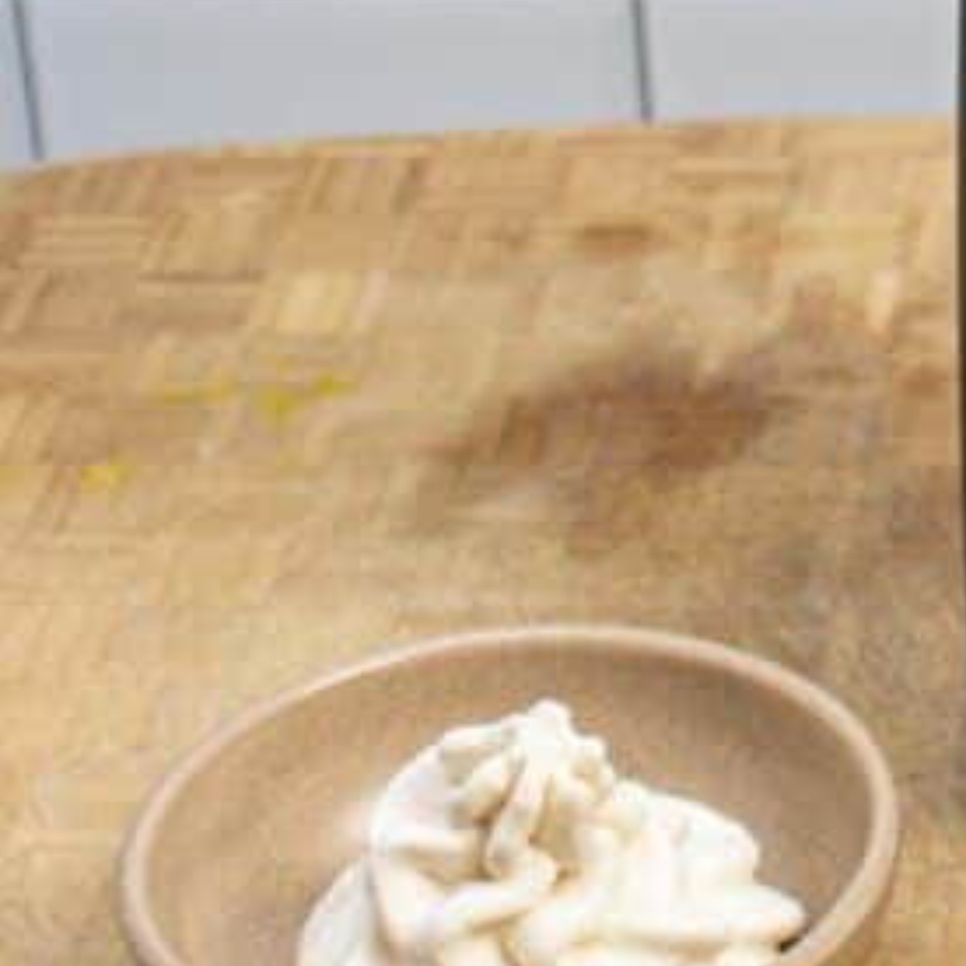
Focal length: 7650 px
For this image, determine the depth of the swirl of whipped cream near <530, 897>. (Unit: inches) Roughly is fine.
35
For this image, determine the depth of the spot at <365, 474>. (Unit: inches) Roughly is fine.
42
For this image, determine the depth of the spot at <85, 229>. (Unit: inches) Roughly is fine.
45
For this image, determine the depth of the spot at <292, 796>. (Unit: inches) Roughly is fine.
37
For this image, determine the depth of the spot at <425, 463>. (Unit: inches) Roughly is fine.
42
